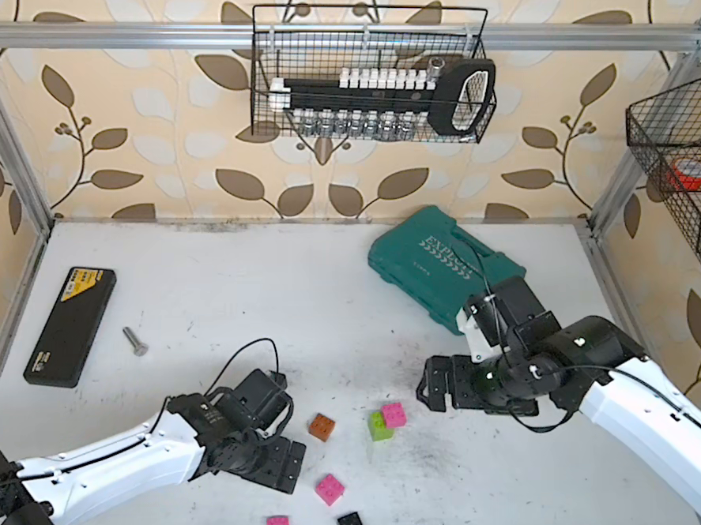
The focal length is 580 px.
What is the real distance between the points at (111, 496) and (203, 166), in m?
0.78
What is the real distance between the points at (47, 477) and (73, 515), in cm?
3.7
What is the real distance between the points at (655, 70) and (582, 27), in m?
0.18
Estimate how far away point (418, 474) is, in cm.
89.3
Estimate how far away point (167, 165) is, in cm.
115.5
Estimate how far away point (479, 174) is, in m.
1.18
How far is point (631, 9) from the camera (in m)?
0.92
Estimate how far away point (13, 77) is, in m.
1.01
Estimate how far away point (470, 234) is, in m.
1.17
